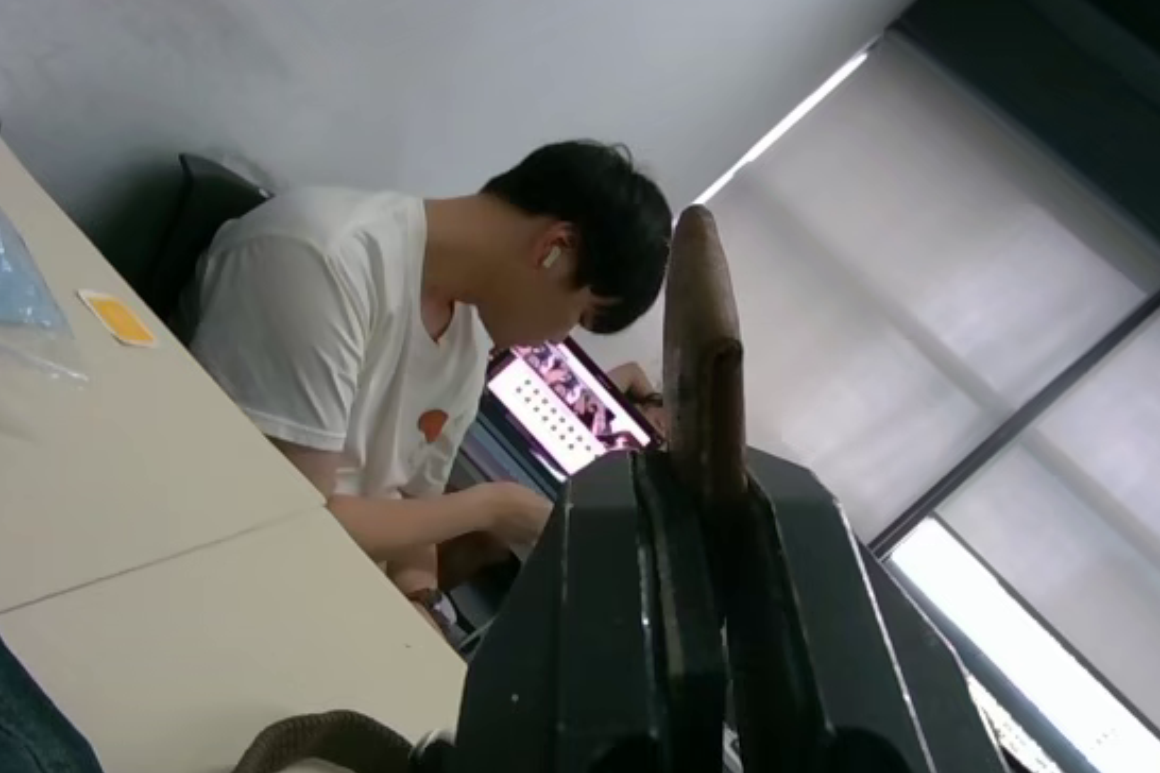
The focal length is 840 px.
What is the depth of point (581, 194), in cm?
90.6
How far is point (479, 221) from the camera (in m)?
0.914
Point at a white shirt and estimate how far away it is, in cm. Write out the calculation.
Location: (313, 336)
Edge pixels: (332, 450), (353, 192)
Apparent size = √((353 − 332)² + (450 − 192)²) = 259 px
Real size ≈ 25.4 cm
Distance from the camera = focal length × real size ÷ apparent size = 840 × 25.4 ÷ 259 = 82.4 cm
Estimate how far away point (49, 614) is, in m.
0.321
